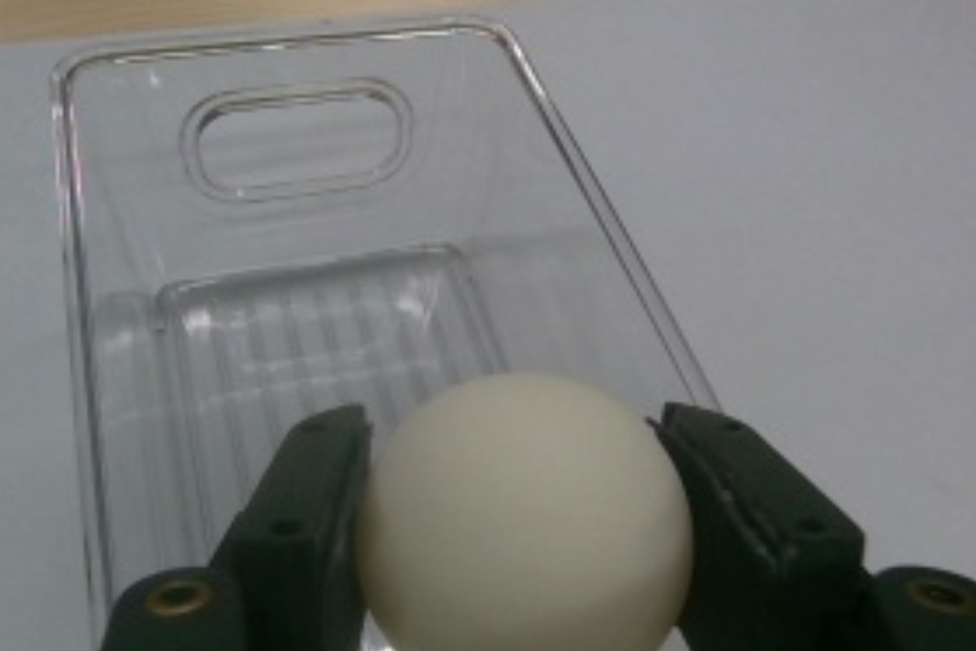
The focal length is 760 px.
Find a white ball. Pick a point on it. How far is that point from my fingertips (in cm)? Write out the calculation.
Where the fingertips would meet: at (510, 463), depth ≈ 11.2 cm
White ball: at (526, 526), depth ≈ 6.8 cm
Forward = object depth - fingertip depth = 6.8 - 11.2 = -4.4 cm
Right of the fingertips ≈ -0.3 cm
Down from the fingertips ≈ 0.3 cm
Straight-line distance = √(forward² + right² + down²) = √((-4.4)² + (-0.3)² + 0.3²) = 4.4 cm
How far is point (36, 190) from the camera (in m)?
0.23
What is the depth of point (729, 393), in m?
0.22
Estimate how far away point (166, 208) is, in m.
0.19
